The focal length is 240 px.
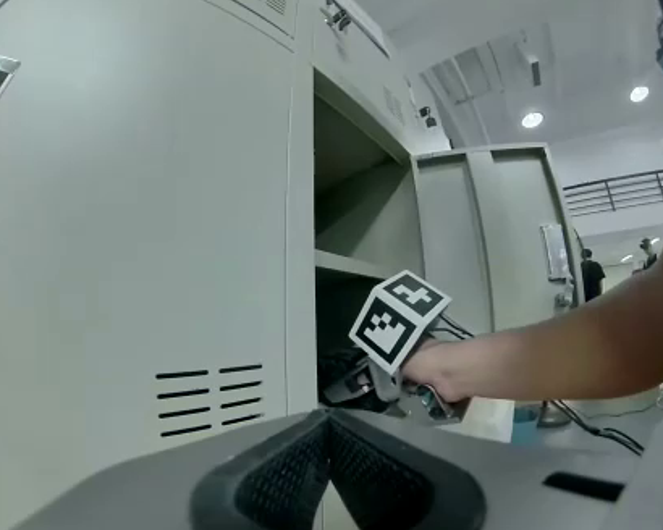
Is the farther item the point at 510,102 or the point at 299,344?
the point at 510,102

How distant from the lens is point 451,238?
381 mm

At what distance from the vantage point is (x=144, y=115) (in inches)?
4.45

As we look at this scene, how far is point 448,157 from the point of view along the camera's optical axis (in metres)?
0.397

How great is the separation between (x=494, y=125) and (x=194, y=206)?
6.397m

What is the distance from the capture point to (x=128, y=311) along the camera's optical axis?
0.098 metres

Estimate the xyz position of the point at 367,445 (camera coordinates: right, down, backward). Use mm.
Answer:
(14, 65, -74)

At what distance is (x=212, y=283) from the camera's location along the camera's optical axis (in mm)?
133

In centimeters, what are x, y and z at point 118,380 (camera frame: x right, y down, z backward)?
(-10.3, 5.5, -8.7)

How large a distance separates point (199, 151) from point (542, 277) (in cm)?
45.8

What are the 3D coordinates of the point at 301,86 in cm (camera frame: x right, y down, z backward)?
(-3.0, -18.8, -22.5)

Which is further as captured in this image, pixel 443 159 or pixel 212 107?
pixel 443 159

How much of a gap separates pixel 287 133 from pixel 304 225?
8.5cm

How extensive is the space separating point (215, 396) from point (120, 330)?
0.210ft

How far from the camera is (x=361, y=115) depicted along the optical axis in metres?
0.327

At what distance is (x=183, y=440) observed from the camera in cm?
10.0

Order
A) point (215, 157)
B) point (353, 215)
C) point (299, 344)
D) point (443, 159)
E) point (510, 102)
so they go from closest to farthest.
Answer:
point (215, 157) → point (299, 344) → point (443, 159) → point (353, 215) → point (510, 102)

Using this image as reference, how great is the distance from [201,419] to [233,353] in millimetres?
43

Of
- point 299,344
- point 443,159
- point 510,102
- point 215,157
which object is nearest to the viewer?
point 215,157

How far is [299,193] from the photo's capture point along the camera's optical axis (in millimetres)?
198

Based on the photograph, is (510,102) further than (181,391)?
Yes

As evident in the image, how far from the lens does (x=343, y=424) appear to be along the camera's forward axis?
0.297 feet

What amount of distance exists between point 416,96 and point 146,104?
2.193 ft
